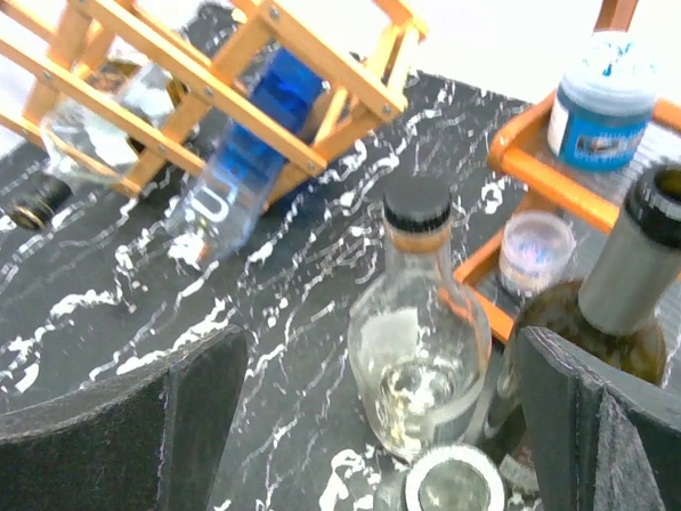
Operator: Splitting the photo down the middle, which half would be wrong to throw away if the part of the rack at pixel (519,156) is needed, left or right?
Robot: Right
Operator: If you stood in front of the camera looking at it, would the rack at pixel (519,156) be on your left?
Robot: Yes
